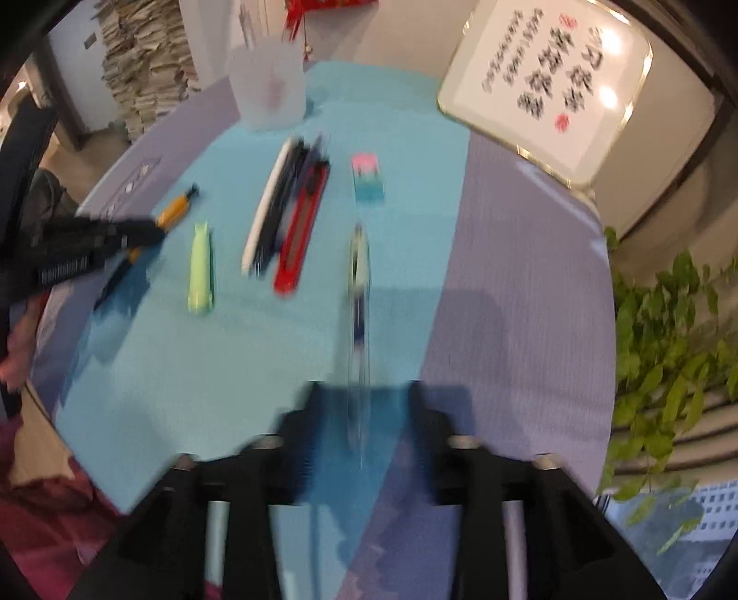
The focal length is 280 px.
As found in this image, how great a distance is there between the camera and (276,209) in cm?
17.9

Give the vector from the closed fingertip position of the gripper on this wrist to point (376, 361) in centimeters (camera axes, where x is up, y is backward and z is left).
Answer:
(1.3, -1.6, -0.4)

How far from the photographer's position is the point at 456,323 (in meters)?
0.156

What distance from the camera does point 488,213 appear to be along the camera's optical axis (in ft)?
0.628

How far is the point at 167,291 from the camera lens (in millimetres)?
157

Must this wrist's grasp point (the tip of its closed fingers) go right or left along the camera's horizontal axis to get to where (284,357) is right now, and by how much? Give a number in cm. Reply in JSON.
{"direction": "left", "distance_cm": 4.4}

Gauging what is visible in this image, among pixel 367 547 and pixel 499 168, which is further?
pixel 499 168

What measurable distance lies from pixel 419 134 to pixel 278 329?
221 millimetres

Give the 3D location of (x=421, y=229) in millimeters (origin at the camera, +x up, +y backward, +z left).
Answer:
(57, -181, -36)

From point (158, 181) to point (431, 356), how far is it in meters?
0.294

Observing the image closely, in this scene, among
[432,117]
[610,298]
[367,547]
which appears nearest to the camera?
[367,547]

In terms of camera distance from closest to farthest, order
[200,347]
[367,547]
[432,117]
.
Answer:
1. [367,547]
2. [200,347]
3. [432,117]

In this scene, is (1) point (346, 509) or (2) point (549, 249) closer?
(1) point (346, 509)

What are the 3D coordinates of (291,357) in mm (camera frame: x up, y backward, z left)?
(-22, -145, 40)

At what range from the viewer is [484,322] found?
0.512ft

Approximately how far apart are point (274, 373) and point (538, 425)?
14.9 centimetres

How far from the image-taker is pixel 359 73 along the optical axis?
0.298 m

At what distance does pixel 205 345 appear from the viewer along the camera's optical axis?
145mm

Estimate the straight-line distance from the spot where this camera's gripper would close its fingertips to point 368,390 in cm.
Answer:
1.0

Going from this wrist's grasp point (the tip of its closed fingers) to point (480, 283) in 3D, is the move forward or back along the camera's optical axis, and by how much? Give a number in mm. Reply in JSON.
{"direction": "forward", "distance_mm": 37}

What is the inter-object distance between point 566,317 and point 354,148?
0.214 m

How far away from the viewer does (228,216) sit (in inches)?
7.19

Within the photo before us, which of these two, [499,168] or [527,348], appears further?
[499,168]

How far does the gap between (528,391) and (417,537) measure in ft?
0.330

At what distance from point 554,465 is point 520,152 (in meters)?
0.289

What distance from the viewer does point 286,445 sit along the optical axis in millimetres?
76

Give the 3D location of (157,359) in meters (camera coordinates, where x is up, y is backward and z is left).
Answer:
(-0.027, -0.139, 0.129)
